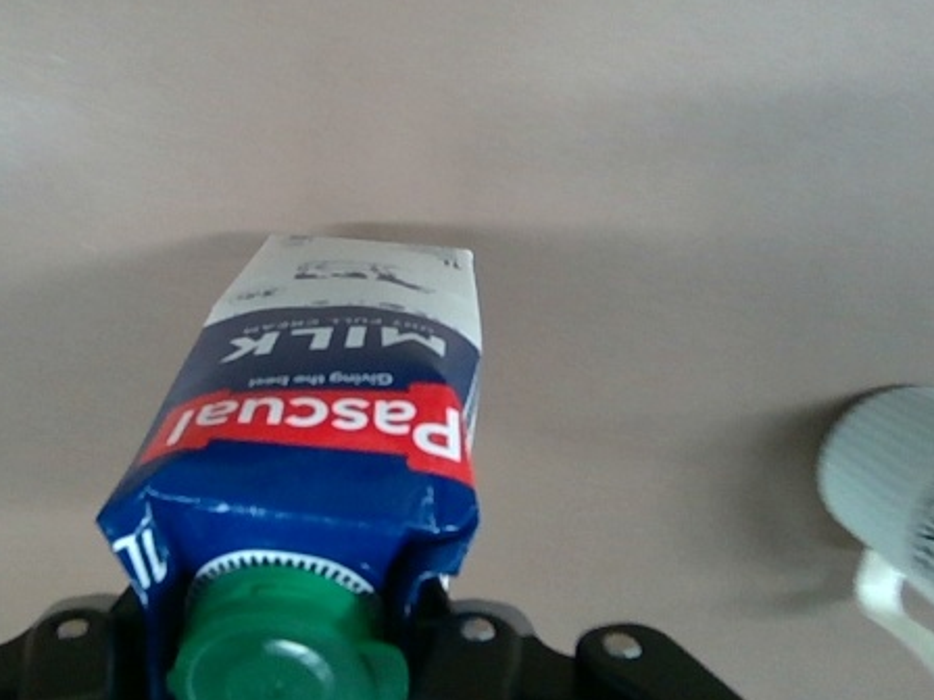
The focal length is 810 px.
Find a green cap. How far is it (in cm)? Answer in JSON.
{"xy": [284, 676], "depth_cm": 11.4}
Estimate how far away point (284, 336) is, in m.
0.174
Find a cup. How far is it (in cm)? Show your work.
Pixel: (914, 461)
Edges: (913, 388), (913, 653)
Size in pixels = 653 − 388 = 265 px
Physical size ≈ 11.0 cm
Distance from the camera = focal length × physical size ÷ size in pixels = 810 × 11.0 ÷ 265 = 33.6 cm
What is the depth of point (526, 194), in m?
0.342
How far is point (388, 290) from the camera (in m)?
0.209
